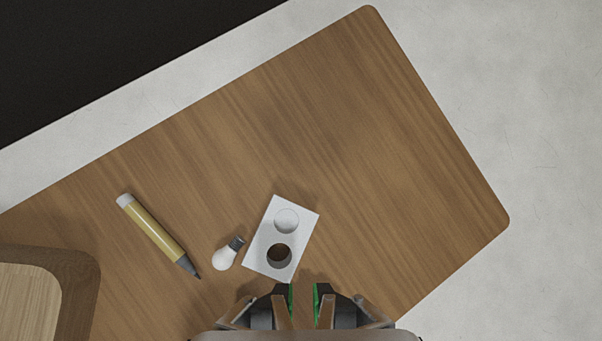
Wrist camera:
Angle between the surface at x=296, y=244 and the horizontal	0 deg
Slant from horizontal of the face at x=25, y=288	0 deg
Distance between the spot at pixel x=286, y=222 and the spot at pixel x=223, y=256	6 centimetres
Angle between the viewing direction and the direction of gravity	9 deg
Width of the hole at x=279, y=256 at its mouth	2 centimetres
